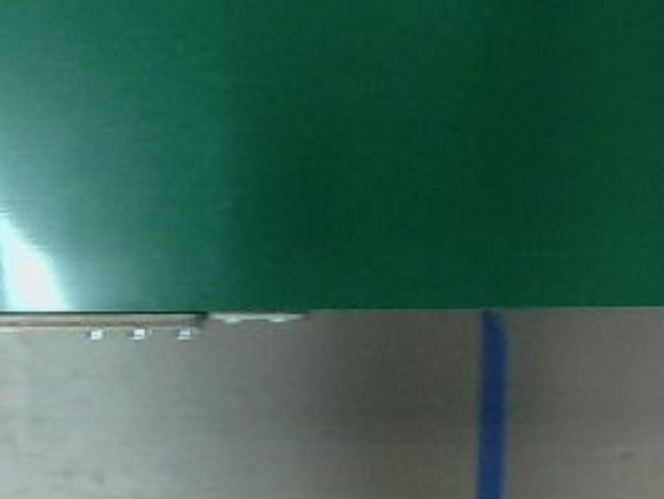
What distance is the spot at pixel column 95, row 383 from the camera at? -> approximately 44.2 cm
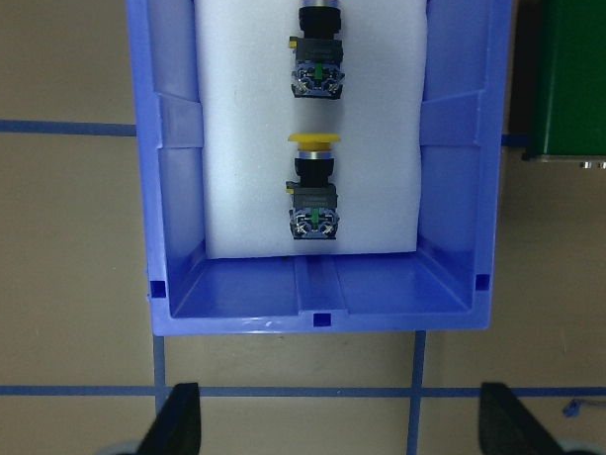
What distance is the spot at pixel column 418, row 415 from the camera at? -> approximately 44.1 cm
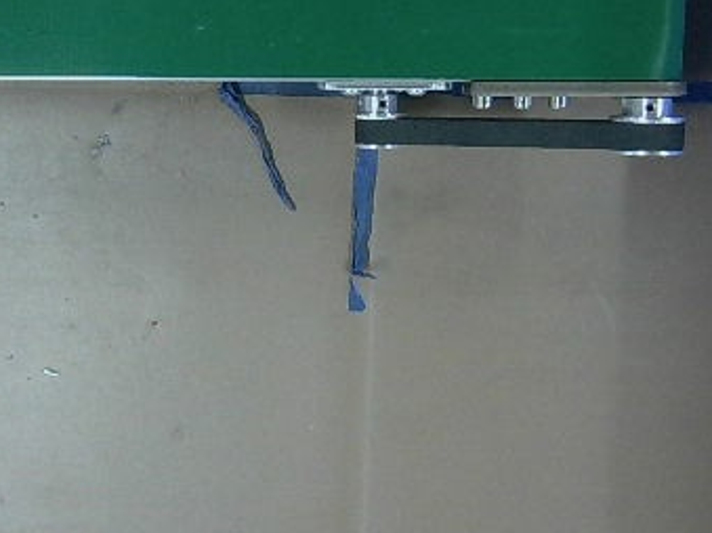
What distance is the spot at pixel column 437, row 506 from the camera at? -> approximately 46.6 cm
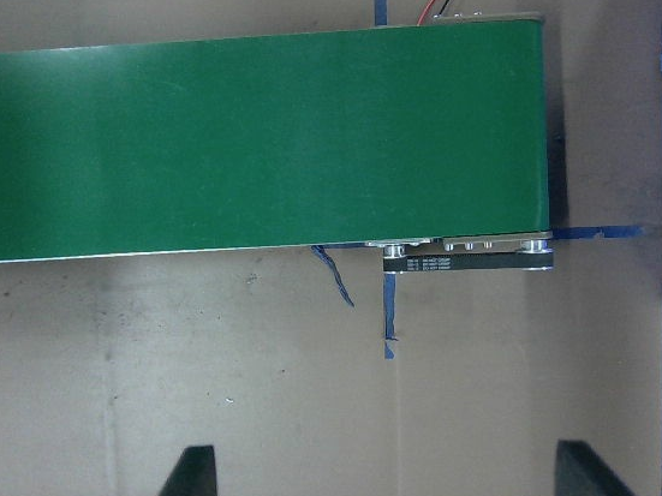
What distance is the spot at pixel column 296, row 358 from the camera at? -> approximately 48.2 cm
